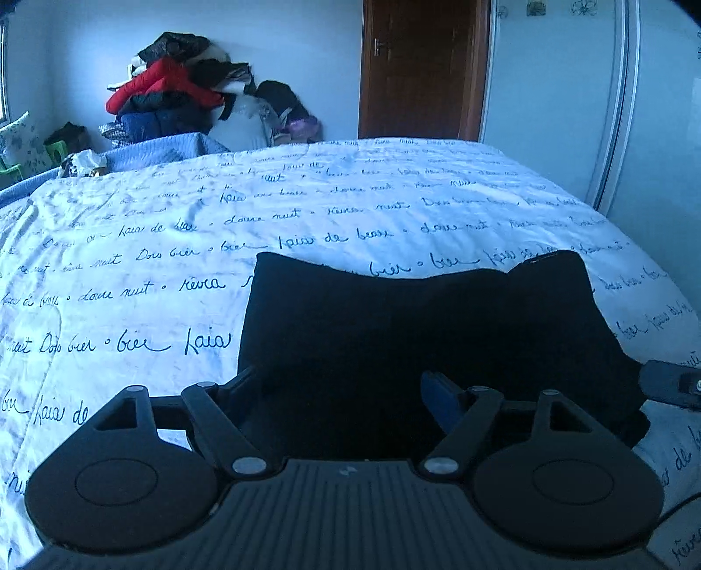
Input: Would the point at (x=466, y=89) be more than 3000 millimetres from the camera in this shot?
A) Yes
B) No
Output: B) No
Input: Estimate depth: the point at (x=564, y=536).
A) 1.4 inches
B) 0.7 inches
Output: A) 1.4 inches
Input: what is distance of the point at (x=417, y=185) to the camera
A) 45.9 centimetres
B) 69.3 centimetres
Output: A) 45.9 centimetres
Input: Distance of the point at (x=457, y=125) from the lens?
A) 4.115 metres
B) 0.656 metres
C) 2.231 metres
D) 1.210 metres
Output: C) 2.231 metres
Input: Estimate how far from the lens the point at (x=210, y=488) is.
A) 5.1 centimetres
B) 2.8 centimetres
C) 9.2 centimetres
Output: A) 5.1 centimetres
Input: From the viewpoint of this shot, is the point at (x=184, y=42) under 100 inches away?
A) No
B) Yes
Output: B) Yes
